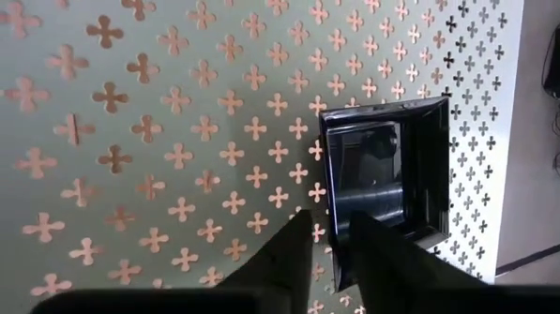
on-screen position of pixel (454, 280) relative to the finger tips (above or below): Below
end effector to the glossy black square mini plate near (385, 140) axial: 0.027 m
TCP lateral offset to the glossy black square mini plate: Right: 0.022 m
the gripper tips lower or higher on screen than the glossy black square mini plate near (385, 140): Lower
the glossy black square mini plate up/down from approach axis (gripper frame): Up: 0.023 m
